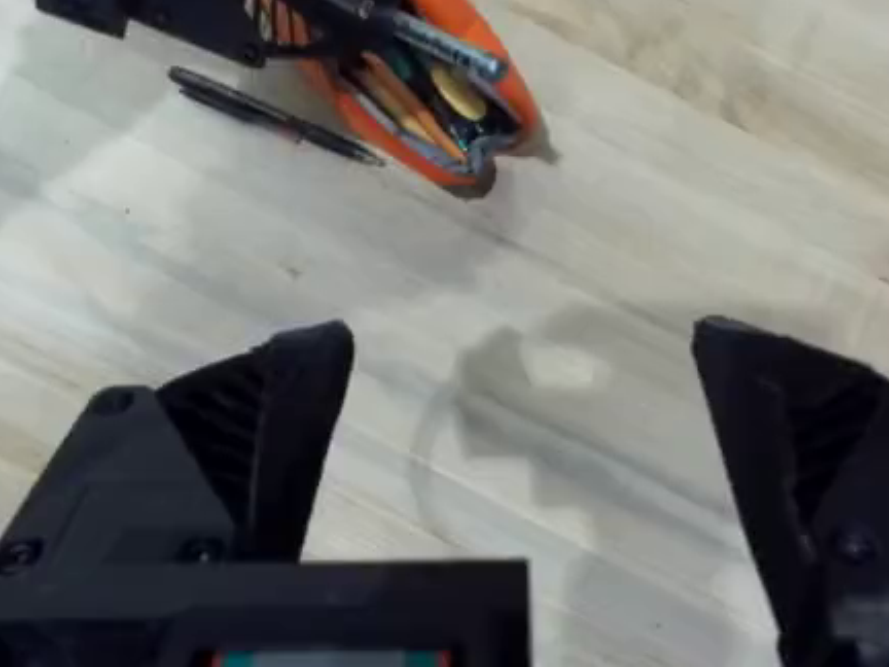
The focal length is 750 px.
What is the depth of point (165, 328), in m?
0.481
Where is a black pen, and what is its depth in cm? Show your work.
Location: (212, 93)
Opposite edges: (169, 76), (382, 164)
Apparent span = √((382 - 169)² + (164 - 76)²) = 230 px
Physical span ≈ 14.5 cm
Depth = focal length · physical span / apparent span = 750 · 14.5 / 230 = 47.3 cm
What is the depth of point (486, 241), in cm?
48.0
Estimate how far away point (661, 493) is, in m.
0.476
